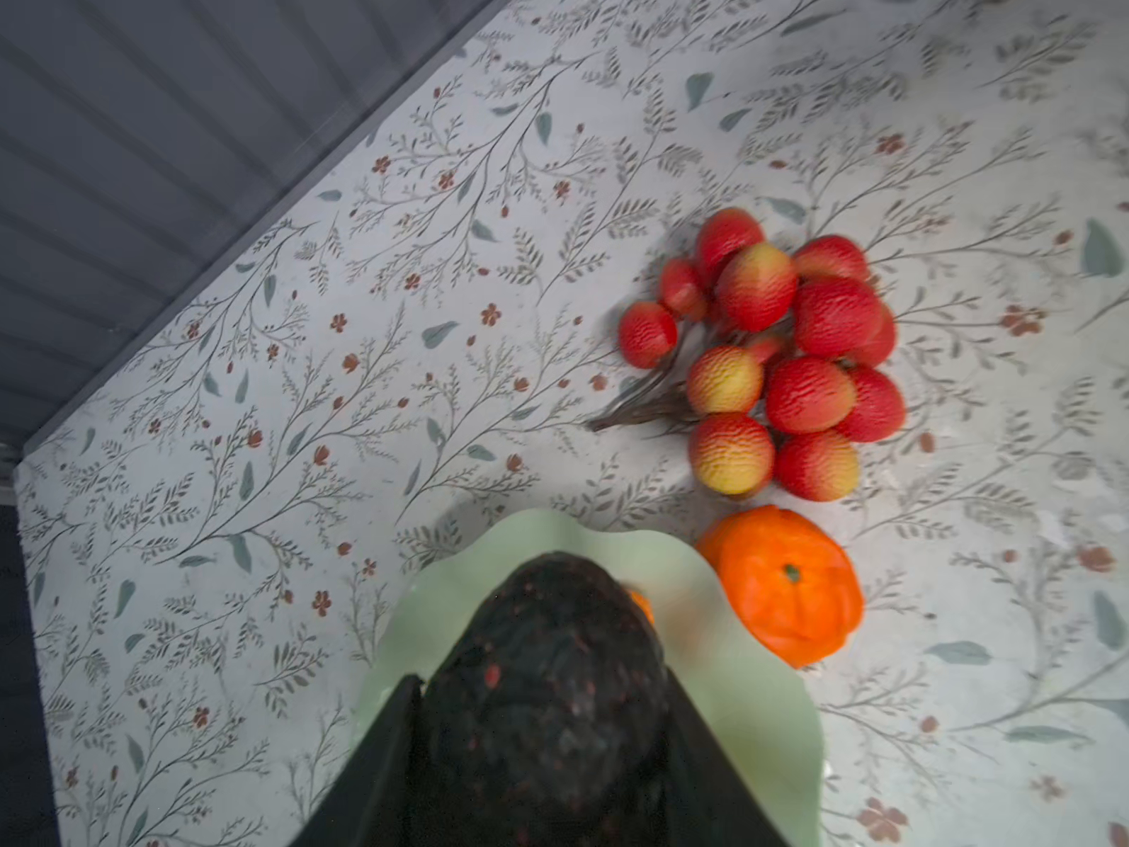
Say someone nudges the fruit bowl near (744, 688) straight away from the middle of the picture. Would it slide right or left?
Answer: Right.
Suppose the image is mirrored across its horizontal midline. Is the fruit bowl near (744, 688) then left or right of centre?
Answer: Right.
